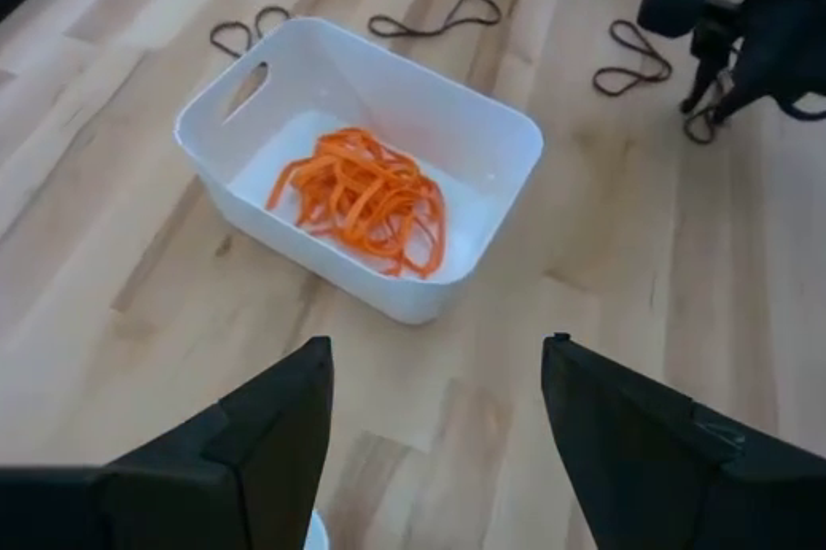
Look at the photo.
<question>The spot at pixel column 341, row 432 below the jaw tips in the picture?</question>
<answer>yes</answer>
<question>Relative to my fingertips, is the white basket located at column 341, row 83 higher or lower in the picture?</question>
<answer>higher</answer>
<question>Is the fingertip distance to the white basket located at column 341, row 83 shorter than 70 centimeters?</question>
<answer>yes</answer>
